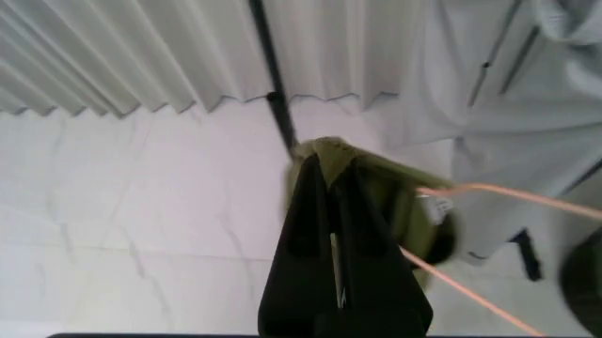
the spot at pixel [195, 29] observed depth (m) = 1.26
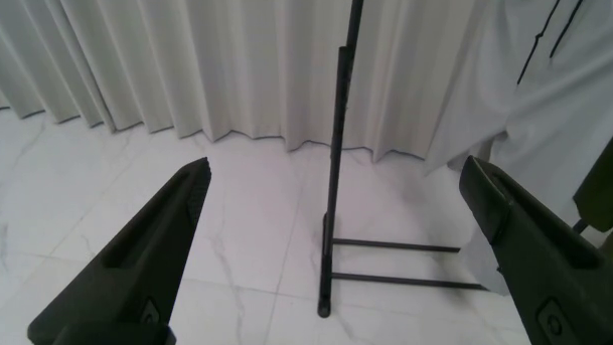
the spot at pixel [248, 216] observed depth (m) = 1.31
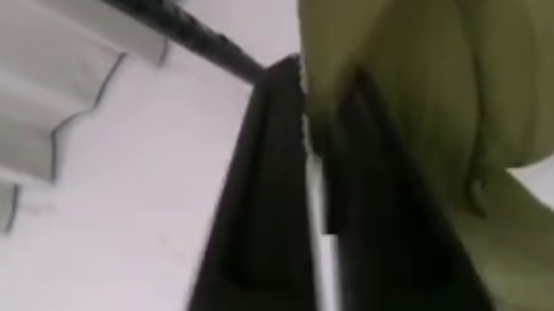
the spot at pixel [54, 75] observed depth (m) = 1.45
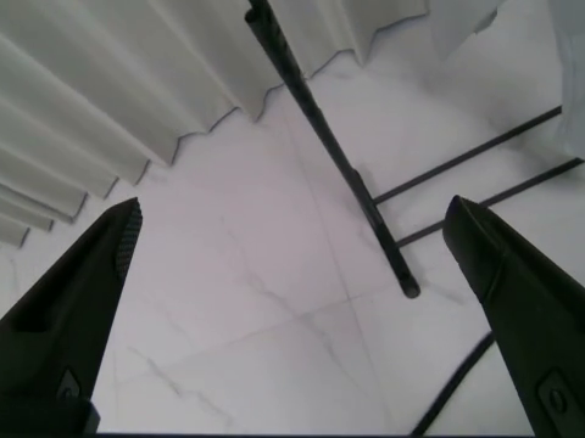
the spot at pixel [24, 45] observed depth (m) = 1.00
